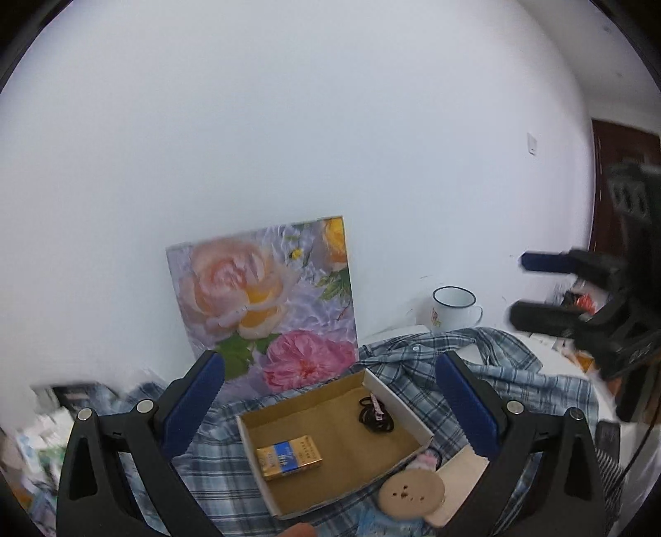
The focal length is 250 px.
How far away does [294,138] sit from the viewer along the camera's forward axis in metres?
0.378

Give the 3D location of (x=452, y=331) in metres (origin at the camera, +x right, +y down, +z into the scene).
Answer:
(0.273, 0.119, 0.518)

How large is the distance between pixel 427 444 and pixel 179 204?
1.692ft

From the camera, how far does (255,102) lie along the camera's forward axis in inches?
12.97

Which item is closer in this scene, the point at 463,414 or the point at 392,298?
the point at 463,414

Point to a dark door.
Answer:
(606, 219)

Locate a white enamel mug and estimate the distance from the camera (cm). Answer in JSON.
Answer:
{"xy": [452, 308], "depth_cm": 50.2}

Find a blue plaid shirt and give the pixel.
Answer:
[496, 384]

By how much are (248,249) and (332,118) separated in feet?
0.906

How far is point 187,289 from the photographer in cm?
35.9

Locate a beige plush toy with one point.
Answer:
[413, 492]

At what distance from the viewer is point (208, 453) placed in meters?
0.295

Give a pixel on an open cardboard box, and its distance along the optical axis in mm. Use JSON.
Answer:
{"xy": [351, 450], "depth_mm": 315}

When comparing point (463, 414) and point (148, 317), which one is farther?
point (148, 317)

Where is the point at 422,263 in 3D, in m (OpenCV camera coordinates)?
(0.223, -0.037, 0.590)

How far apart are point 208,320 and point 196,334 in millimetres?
34

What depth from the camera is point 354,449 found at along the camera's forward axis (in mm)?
317

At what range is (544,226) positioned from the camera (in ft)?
2.926

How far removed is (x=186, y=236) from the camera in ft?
1.161

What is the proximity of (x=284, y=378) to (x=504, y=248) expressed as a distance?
0.824m

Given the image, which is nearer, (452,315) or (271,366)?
(271,366)

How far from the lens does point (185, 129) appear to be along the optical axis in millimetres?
298
